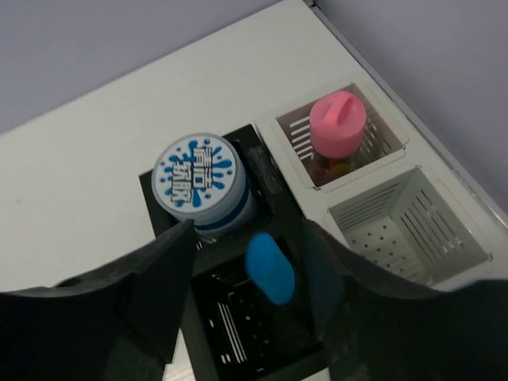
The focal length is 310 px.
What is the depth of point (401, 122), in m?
0.241
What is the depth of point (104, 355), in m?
0.067
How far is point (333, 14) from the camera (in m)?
0.500
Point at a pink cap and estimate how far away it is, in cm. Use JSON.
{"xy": [339, 114], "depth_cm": 22.1}
